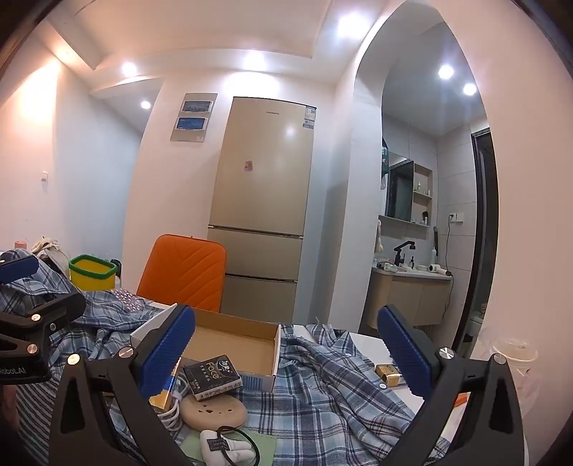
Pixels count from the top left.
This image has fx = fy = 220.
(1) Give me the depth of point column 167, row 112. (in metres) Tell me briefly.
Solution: Depth: 1.50 m.
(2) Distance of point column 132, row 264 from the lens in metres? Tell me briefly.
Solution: Depth: 1.53 m.
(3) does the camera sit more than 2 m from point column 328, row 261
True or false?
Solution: false
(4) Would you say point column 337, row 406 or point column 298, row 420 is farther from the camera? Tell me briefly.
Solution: I think point column 337, row 406.
